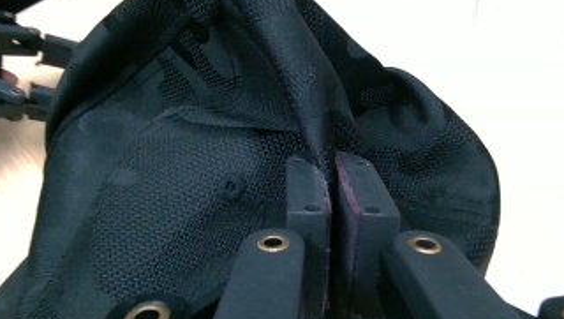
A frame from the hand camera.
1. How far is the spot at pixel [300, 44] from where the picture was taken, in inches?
It's about 3.9 in away.
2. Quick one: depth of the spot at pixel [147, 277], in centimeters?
9.2 cm, roughly.
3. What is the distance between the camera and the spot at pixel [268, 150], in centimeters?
Roughly 10.8 cm.
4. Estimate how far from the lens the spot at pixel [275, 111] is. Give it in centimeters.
Its depth is about 11.3 cm.
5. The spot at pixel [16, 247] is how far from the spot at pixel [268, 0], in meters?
~0.225 m
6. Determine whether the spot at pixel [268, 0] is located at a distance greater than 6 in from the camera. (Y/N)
N
